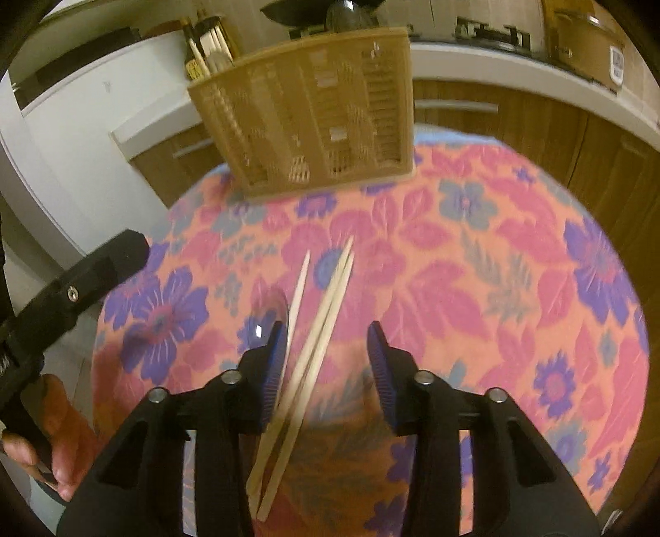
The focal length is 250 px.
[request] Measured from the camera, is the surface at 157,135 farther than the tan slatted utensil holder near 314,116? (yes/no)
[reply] yes
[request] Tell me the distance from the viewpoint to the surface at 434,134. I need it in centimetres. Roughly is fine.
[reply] approx. 27 centimetres
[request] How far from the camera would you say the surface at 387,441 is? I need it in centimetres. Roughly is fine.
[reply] approx. 12 centimetres
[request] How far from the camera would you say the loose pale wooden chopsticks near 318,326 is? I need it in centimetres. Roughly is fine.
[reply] approx. 16 centimetres
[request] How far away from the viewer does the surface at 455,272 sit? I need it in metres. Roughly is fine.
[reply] approx. 0.17 metres
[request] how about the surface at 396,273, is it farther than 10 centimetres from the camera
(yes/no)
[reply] yes
